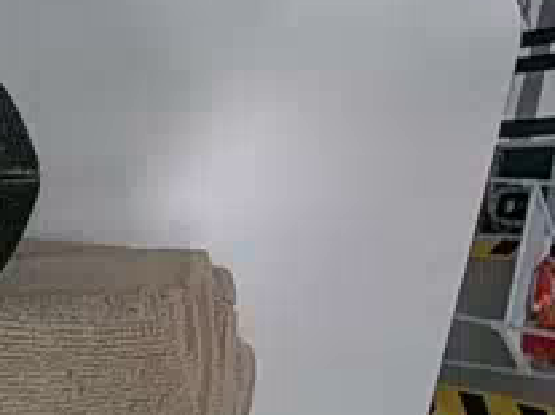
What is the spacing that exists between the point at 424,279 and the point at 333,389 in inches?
5.49

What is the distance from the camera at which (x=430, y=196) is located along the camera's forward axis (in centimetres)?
47.1

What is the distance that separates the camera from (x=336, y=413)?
0.36 m

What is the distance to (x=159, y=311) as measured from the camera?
0.22 metres

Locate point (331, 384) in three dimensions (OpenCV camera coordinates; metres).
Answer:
(0.031, 0.104, 0.354)

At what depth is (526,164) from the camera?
7.977ft

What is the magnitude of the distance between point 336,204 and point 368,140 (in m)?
0.06

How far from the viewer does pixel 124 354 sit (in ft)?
0.69

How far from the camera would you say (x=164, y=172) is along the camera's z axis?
24.9cm

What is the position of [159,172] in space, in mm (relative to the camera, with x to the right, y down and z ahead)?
(-51, -15, 248)

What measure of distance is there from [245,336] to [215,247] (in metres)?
0.05

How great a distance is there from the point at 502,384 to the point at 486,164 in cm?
162.0

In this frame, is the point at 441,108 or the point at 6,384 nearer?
the point at 6,384

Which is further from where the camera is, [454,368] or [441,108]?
[454,368]

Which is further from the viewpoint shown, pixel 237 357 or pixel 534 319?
pixel 534 319

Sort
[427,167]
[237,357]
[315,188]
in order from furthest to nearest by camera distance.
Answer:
[427,167]
[315,188]
[237,357]

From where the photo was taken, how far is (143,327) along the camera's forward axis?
21.5cm

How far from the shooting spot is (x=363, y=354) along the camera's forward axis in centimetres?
38.3

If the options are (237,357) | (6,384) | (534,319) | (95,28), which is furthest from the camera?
(534,319)

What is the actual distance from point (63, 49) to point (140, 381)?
128mm

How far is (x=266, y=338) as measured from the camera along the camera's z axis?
1.000 feet

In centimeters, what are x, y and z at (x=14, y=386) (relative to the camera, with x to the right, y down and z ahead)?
(-8.3, 5.7, 18.1)

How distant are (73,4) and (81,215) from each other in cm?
8.1
